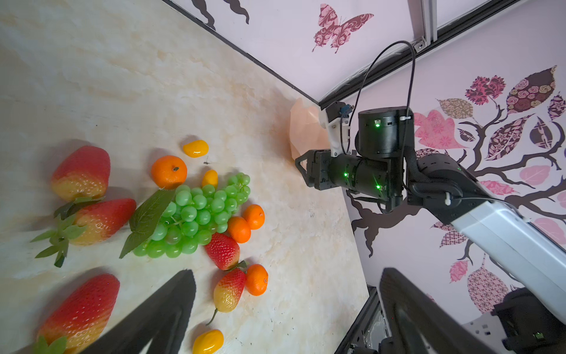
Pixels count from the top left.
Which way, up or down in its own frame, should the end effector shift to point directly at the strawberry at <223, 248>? down
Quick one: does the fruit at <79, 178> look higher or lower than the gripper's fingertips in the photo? higher
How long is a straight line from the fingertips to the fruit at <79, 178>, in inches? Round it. 9
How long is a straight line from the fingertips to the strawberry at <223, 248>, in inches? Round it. 9
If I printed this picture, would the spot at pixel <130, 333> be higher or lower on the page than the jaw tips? lower
